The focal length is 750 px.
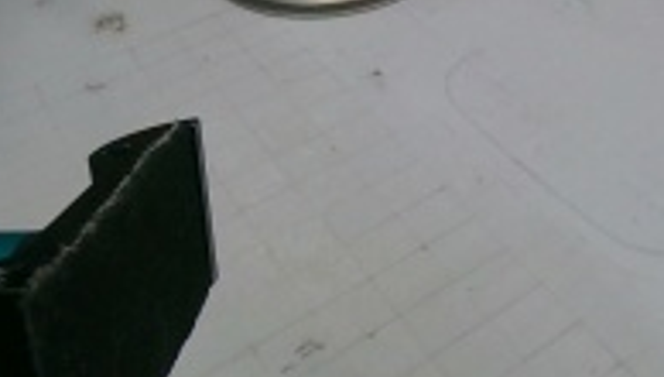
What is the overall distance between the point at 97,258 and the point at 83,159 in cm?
27.7

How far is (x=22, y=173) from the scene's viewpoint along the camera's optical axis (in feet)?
1.111

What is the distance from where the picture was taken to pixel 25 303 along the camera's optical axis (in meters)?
0.066

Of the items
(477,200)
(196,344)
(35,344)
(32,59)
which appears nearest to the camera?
(35,344)

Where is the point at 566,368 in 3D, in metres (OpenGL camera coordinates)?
(0.076, -0.058, -0.237)

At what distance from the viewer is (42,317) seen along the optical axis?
6.8 centimetres

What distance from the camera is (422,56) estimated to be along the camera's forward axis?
1.170 ft

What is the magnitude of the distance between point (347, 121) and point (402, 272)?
0.284 ft

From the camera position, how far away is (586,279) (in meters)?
0.258

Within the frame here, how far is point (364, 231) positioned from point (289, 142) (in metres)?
0.062

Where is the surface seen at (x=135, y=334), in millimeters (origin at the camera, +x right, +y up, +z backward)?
(-20, -15, -84)

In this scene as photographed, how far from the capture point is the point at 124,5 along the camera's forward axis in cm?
42.4

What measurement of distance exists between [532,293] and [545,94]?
10.8 centimetres

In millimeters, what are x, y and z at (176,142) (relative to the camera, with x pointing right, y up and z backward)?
(-19, 6, -95)

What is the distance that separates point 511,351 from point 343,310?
0.196ft

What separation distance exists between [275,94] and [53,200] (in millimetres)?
104

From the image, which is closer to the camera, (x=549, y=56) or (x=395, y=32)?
(x=549, y=56)

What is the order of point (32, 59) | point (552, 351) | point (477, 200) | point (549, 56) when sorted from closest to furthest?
point (552, 351) → point (477, 200) → point (549, 56) → point (32, 59)

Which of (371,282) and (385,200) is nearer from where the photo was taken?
(371,282)

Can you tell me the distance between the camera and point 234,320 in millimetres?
270

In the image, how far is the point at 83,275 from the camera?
0.074m

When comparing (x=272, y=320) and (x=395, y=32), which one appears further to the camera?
(x=395, y=32)

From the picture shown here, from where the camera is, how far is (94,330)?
0.249ft
